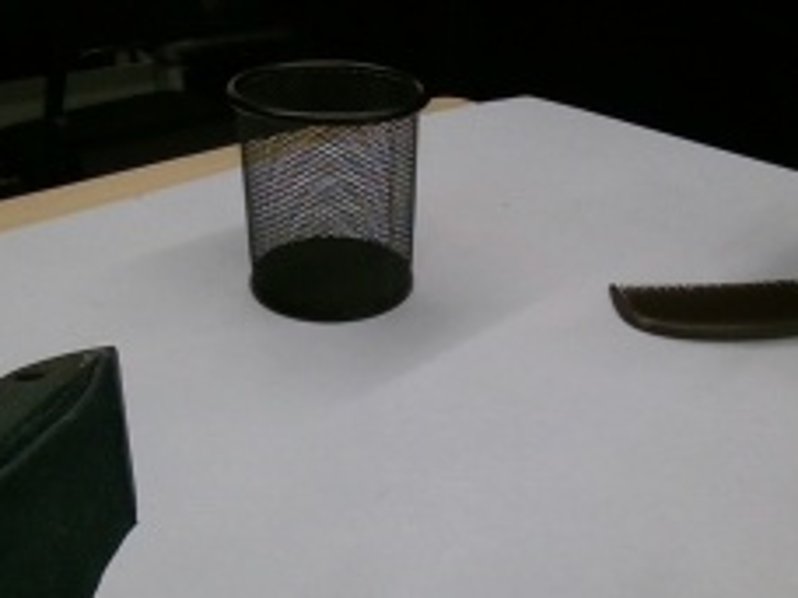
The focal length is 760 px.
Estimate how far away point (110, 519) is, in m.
0.090
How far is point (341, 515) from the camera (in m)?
0.261
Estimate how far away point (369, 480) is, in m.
0.276
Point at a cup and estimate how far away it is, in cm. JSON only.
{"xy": [316, 169], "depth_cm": 31.9}
